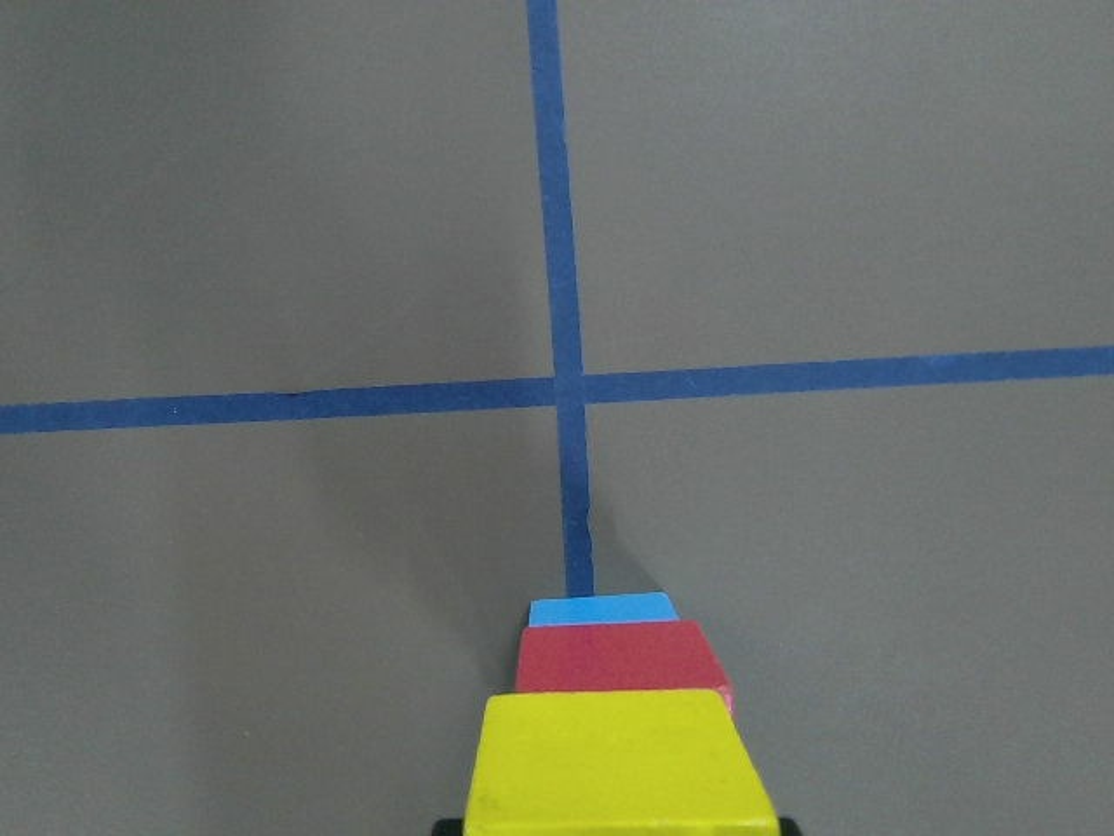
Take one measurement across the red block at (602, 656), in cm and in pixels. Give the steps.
Actual size ≈ 5.6 cm
Opposite edges: (520, 649), (720, 666)
Size in the image = √((720 - 520)² + (666 - 649)²) = 201 px
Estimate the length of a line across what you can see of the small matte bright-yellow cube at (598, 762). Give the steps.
Actual size ≈ 5.1 cm
Opposite edges: (476, 762), (751, 762)
Size in the image = 751 - 476 = 275 px
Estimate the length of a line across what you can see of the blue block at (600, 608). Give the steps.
Actual size ≈ 4.8 cm
Opposite edges: (529, 612), (671, 606)
Size in the image = √((671 - 529)² + (612 - 606)²) = 142 px
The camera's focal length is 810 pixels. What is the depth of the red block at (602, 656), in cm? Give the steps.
Depth = focal length × actual size / size in the image = 810 × 5.6 / 201 = 22.6 cm
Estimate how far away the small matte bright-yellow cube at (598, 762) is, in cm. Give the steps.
Depth = focal length × actual size / size in the image = 810 × 5.1 / 275 = 15.0 cm
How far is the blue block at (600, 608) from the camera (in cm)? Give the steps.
Depth = focal length × actual size / size in the image = 810 × 4.8 / 142 = 27.4 cm
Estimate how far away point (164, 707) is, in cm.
28.8
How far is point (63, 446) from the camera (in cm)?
28.0
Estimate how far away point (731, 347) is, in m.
0.28
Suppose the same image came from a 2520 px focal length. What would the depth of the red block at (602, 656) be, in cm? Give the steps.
Depth = focal length × actual size / size in the image = 2520 × 5.6 / 201 = 70.2 cm
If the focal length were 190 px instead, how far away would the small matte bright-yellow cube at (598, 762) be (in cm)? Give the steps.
Depth = focal length × actual size / size in the image = 190 × 5.1 / 275 = 3.5 cm
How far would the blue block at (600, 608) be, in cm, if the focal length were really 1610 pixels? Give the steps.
Depth = focal length × actual size / size in the image = 1610 × 4.8 / 142 = 54.4 cm
